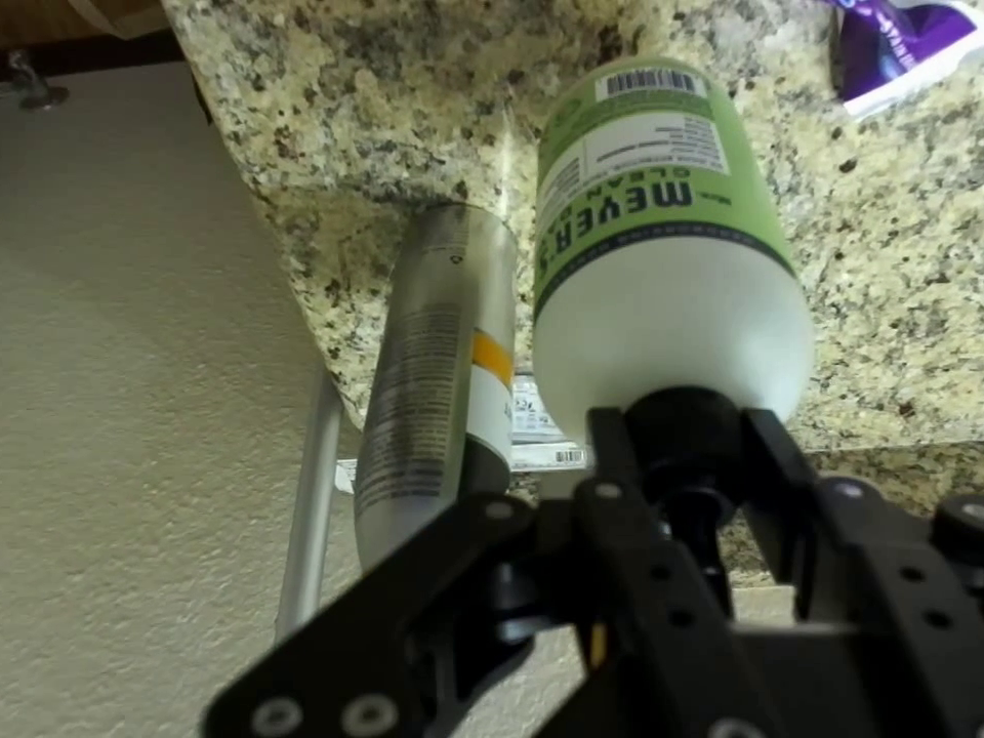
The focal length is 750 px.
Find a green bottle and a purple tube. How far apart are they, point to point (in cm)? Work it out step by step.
Green bottle: pixel (667, 287), depth: about 16.2 cm
Purple tube: pixel (890, 51), depth: about 25.6 cm
Gap across the image: about 12.8 cm
Depth gap = 25.6 - 16.2 = 9.4 cm
Distance = sqrt(gap across the image^2 + depth gap^2) = sqrt(12.8^2 + 9.4^2) = 15.9 cm
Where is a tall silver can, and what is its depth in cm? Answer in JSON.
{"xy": [428, 380], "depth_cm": 26.1}
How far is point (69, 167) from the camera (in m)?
0.831
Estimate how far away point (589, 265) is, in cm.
17.1
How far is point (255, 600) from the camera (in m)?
0.448
